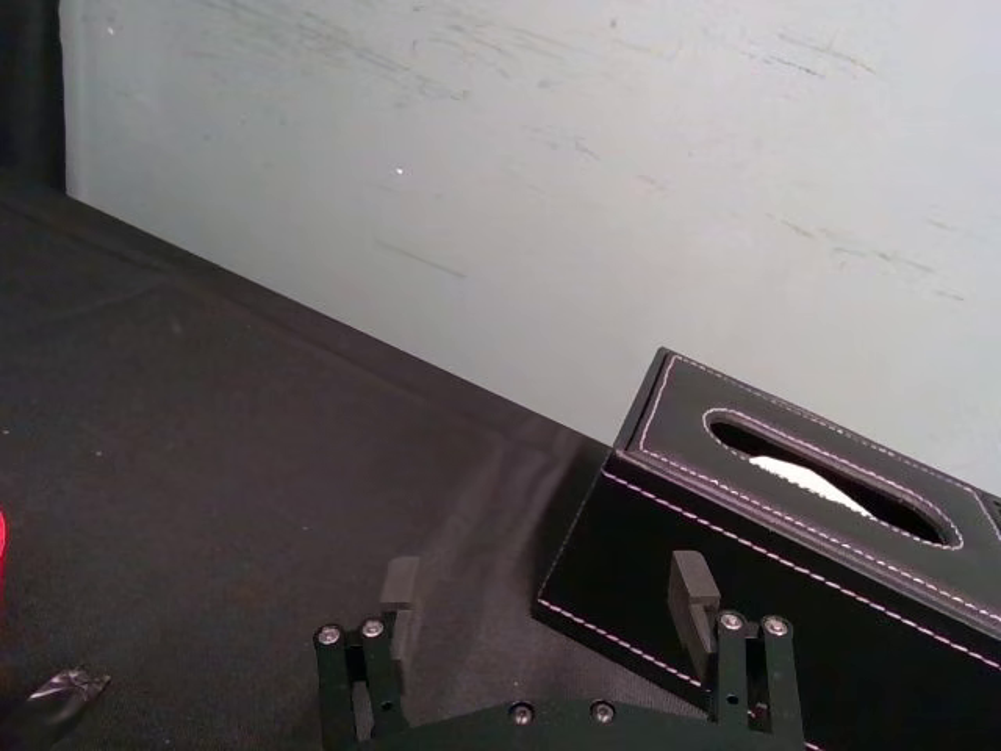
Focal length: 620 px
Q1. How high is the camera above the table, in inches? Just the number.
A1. 8.4

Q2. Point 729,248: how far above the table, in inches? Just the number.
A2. 4.1

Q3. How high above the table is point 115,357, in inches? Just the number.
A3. 0.0

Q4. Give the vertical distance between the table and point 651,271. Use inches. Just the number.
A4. 2.0

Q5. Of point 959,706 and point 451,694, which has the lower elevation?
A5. point 451,694

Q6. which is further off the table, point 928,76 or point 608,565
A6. point 928,76

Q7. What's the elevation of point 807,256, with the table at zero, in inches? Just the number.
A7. 4.9

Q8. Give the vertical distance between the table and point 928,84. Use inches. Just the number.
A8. 11.4

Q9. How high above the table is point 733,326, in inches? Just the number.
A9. 1.2

